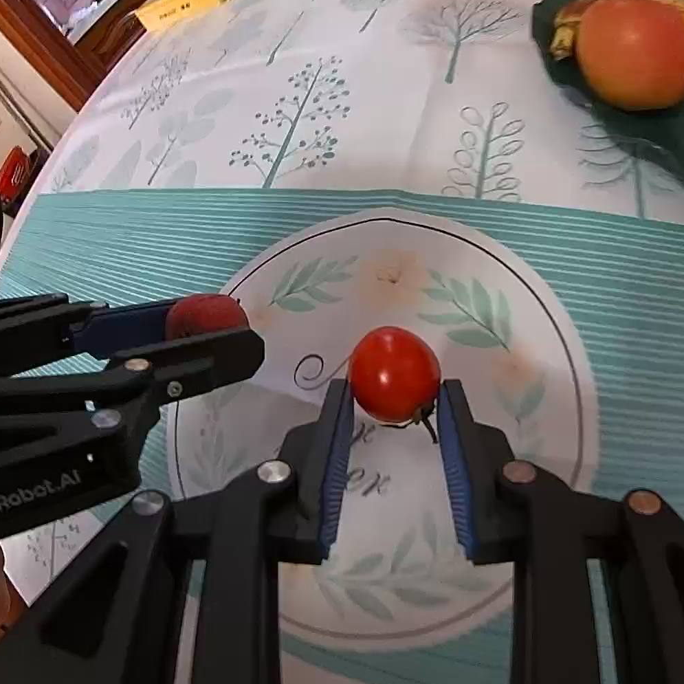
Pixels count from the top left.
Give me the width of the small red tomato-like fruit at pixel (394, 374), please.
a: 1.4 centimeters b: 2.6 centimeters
b
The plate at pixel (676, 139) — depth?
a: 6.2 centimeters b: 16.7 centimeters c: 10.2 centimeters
b
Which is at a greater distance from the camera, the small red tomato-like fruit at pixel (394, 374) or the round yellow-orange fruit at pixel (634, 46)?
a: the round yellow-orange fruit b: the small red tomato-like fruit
a
